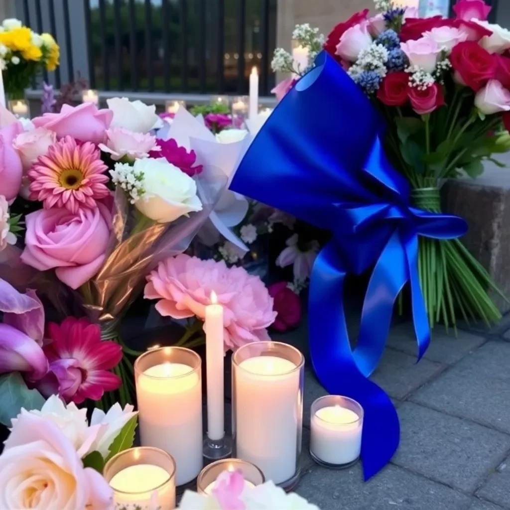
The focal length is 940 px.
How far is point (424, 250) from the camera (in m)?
1.284
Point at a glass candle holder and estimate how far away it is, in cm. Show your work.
Pixel: (269, 409)
Opposite edges: (263, 341), (276, 483)
Size in the image = sqrt((276 - 263)^2 + (483 - 341)^2) = 143 px
Real size ≈ 14.1 cm
Distance = focal length * real size / size in the image = 940 * 14.1 / 143 = 92.7 cm
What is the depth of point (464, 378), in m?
1.169
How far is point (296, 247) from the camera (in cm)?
132.7
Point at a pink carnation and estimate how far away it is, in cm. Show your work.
Pixel: (196, 291)
Opposite edges: (151, 273), (274, 319)
Size in the image = sqrt((274 - 151)^2 + (319 - 273)^2) = 131 px
Real size ≈ 14.2 cm
Distance = focal length * real size / size in the image = 940 * 14.2 / 131 = 101.9 cm
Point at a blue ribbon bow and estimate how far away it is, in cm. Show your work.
Pixel: (362, 223)
Opposite edges: (319, 55), (389, 459)
Size in the image = sqrt((389 - 319)^2 + (459 - 55)^2) = 410 px
Real size ≈ 51.5 cm
Distance = focal length * real size / size in the image = 940 * 51.5 / 410 = 118.1 cm
